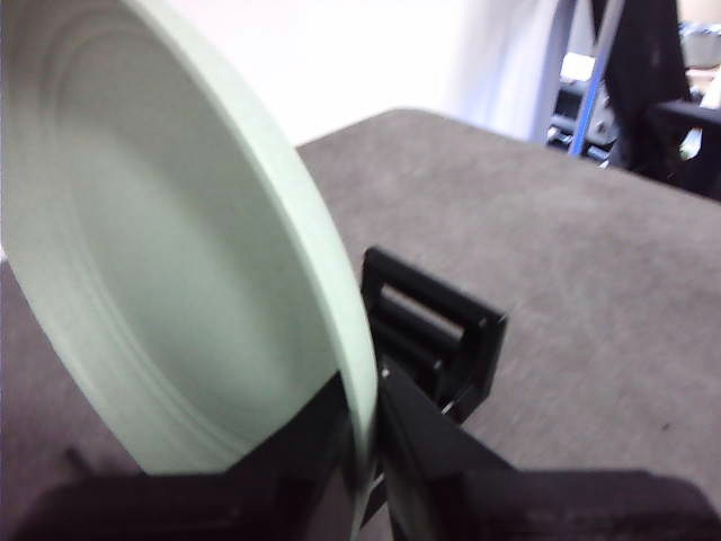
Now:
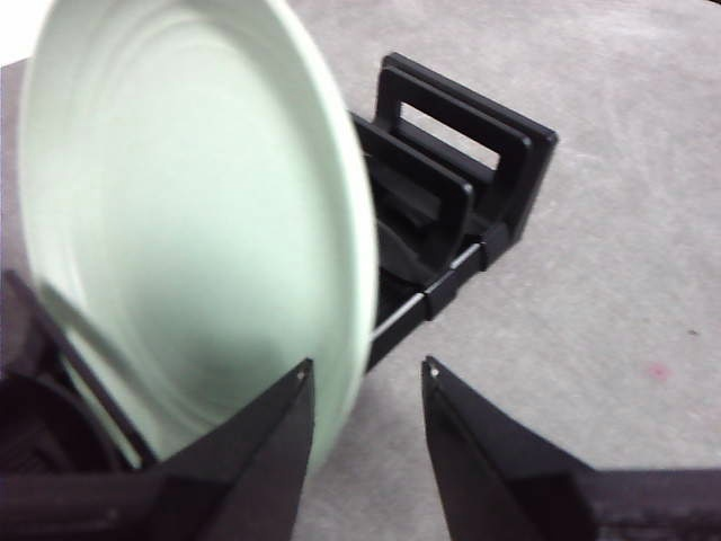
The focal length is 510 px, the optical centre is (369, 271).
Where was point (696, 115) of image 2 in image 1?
[630, 277]
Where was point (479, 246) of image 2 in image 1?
[454, 403]
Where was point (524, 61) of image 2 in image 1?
[483, 232]
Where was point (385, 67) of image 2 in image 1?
[368, 256]
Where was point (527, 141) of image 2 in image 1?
[484, 321]
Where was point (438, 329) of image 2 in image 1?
hidden
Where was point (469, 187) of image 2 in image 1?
[438, 364]
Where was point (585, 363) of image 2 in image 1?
hidden
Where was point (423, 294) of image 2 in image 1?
hidden
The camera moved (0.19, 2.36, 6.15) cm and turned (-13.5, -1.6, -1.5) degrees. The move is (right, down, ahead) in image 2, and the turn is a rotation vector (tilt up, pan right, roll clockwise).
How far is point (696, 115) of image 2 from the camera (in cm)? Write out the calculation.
Match in image 1: (630, 277)
Lens distortion: small
Without the rotation = (630, 277) rotated by (13.5, 1.6, 1.5) degrees = (656, 161)
Disparity in y = 161 - 115 = 46 px
Pixels from centre = 161 - 271 = -110 px
Depth = (focal length * move down - pixels from centre * move ahead) / disparity = (510 * 2.36 - (-110) * 6.15) / 46 = (1203.6 - (-676.5)) / 46 = 1880.1 / 46 = 40.9 cm
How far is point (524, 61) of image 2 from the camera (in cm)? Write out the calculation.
Match in image 1: (483, 232)
Lens distortion: small
Without the rotation = (483, 232) rotated by (13.5, 1.6, 1.5) degrees = (507, 109)
Disparity in y = 109 - 61 = 48 px
Pixels from centre = 109 - 271 = -162 px
Depth = (focal length * move down - pixels from centre * move ahead) / disparity = (510 * 2.36 - (-162) * 6.15) / 48 = (1203.6 - (-996.3)) / 48 = 2199.9 / 48 = 45.8 cm
